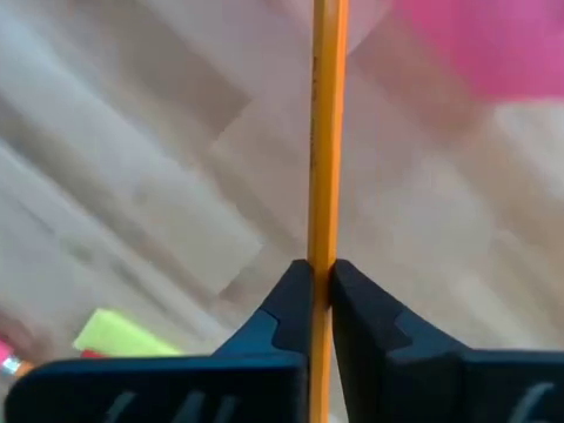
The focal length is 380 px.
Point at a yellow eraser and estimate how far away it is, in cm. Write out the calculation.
Location: (112, 335)
Opposite edges: (83, 328), (171, 344)
Apparent size = √((171 - 83)² + (344 - 328)²) = 89 px
Actual size ≈ 3.9 cm
Distance = focal length · actual size / apparent size = 380 · 3.9 / 89 = 16.7 cm
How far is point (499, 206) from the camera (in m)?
0.192
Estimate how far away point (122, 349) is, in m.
0.173
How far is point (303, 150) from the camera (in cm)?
17.7
